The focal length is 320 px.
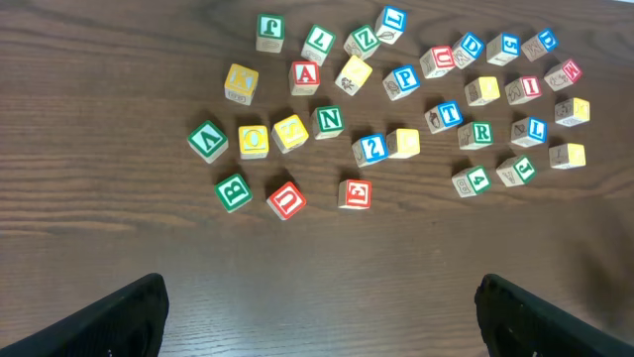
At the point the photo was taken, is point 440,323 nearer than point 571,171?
Yes

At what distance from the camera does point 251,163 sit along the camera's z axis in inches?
14.57

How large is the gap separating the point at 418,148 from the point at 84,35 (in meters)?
0.399

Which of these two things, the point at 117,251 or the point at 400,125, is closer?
the point at 117,251

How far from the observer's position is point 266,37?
36.8cm

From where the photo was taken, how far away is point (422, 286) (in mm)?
399

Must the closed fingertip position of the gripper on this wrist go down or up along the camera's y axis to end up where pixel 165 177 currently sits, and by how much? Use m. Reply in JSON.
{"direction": "up", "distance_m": 0.036}

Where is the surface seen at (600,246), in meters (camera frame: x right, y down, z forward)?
(0.424, 0.101, 0.479)

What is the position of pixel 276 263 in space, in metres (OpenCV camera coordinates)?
(-0.048, 0.094, 0.360)

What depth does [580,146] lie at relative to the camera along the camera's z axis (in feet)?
1.505

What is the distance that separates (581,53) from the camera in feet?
1.753

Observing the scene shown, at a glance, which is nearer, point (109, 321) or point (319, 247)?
point (109, 321)

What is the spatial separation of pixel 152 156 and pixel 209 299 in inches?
6.51

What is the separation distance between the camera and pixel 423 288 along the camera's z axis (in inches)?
15.71

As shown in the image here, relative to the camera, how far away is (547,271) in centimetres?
44.9

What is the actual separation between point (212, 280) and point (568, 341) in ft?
1.091

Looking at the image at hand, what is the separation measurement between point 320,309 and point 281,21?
0.335 meters

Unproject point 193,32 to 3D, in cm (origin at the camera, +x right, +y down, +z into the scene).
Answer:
(-14.8, -17.3, 37.7)

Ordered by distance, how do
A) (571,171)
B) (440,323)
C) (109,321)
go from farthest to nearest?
(571,171) > (440,323) > (109,321)

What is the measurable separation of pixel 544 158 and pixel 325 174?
1.124 ft

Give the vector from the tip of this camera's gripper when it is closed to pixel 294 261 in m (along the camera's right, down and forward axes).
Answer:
(-0.027, 0.059, 0.271)

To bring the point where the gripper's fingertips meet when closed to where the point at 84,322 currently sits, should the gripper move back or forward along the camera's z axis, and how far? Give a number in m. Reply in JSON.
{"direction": "back", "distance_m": 0.030}

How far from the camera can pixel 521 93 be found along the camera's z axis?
0.454m

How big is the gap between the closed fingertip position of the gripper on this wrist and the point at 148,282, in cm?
4.7

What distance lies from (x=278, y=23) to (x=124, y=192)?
253 mm

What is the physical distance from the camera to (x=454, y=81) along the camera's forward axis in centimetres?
45.9

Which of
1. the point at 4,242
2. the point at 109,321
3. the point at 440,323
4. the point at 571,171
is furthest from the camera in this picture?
the point at 571,171
